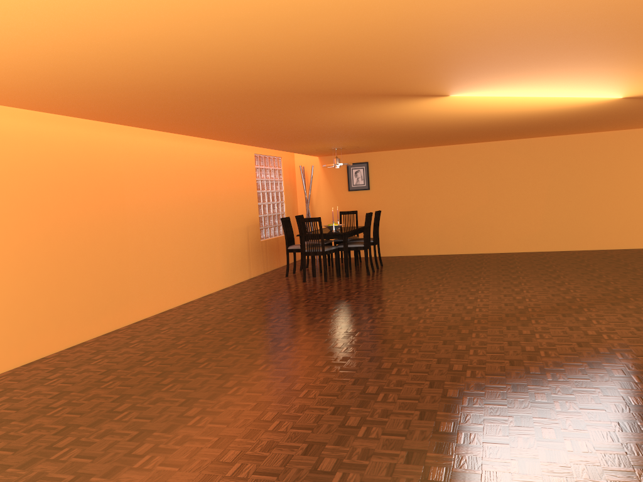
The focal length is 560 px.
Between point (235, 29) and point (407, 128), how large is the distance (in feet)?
13.4

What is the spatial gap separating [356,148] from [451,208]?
1.87m

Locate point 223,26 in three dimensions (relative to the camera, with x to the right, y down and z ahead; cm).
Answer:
(-37, -82, 212)

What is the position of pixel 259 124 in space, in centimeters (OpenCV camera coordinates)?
(-55, -103, 490)

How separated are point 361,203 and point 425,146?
1397 mm

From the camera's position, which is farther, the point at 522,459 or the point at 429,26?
the point at 429,26

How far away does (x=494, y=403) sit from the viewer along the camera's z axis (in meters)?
2.68

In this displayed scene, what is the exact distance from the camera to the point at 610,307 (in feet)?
14.8

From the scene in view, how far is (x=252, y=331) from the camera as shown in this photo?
4485 millimetres

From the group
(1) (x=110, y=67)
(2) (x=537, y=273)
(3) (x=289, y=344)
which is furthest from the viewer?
(2) (x=537, y=273)

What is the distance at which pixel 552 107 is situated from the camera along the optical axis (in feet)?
16.6

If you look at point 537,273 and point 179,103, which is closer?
point 179,103

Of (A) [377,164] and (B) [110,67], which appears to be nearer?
(B) [110,67]

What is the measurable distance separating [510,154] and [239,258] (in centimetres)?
438

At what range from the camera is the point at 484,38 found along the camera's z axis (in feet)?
8.33

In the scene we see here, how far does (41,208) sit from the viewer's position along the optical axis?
13.6 ft

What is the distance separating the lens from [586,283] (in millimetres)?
5628

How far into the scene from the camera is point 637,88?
14.1 feet

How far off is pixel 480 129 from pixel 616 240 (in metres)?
3.16

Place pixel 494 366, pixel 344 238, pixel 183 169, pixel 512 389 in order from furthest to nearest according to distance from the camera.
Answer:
pixel 344 238
pixel 183 169
pixel 494 366
pixel 512 389

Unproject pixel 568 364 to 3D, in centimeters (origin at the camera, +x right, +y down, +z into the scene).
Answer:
(141, 70, 318)

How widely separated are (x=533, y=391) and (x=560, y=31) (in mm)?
1725

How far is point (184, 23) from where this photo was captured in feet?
6.74
